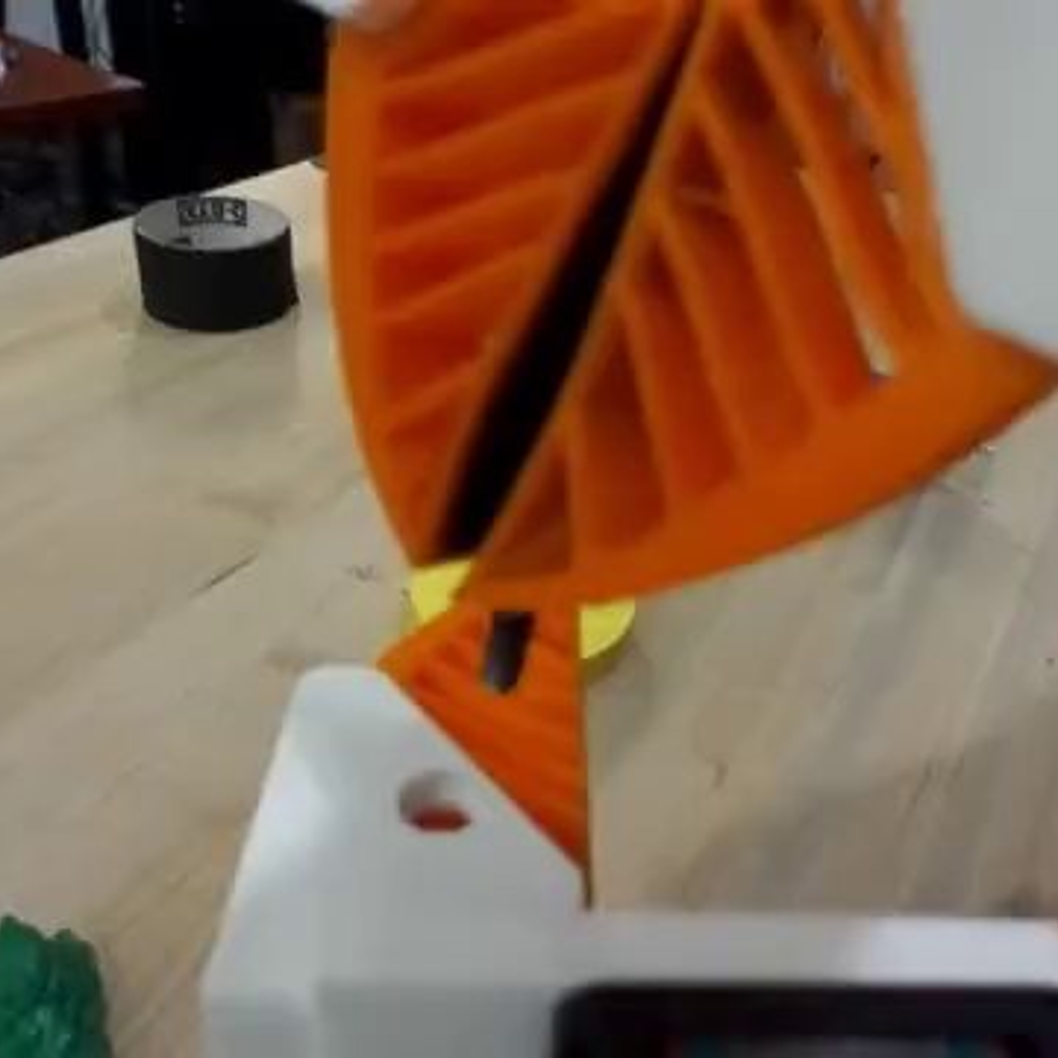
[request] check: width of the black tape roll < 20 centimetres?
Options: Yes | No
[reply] Yes
